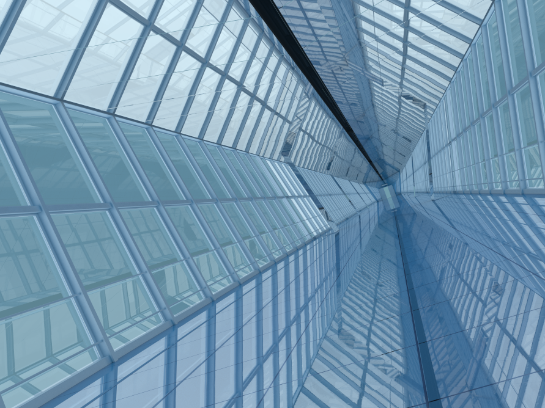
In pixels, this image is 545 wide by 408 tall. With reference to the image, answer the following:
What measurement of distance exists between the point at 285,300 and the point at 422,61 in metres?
9.54

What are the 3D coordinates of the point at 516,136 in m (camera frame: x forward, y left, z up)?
(11.96, -5.64, 1.51)

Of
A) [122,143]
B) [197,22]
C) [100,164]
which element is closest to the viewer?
[197,22]

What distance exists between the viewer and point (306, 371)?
395cm

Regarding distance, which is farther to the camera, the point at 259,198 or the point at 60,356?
the point at 60,356

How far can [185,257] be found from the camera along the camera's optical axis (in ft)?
38.1

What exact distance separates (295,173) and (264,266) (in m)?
10.6

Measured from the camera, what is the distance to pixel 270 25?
286 inches

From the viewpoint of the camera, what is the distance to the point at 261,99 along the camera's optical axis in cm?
1203

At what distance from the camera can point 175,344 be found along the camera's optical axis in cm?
730

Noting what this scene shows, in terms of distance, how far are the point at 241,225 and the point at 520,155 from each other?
20.6 meters

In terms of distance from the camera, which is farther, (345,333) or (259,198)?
(259,198)

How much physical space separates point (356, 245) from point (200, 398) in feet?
31.2

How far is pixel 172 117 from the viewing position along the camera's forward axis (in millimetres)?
13141

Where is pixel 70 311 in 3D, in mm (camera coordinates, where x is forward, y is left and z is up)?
(39299, 13836, -7015)

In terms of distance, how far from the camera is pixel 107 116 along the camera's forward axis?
11.9 m

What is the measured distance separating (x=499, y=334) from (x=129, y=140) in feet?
119

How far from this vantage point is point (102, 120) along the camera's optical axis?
130ft

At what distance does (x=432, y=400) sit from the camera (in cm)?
271

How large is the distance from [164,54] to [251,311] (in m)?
3.92

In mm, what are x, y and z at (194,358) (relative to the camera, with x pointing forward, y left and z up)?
(5836, 779, -1476)

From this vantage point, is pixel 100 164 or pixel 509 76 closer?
pixel 509 76

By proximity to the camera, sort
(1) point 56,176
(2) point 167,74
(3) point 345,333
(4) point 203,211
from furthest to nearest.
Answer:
(1) point 56,176, (4) point 203,211, (2) point 167,74, (3) point 345,333
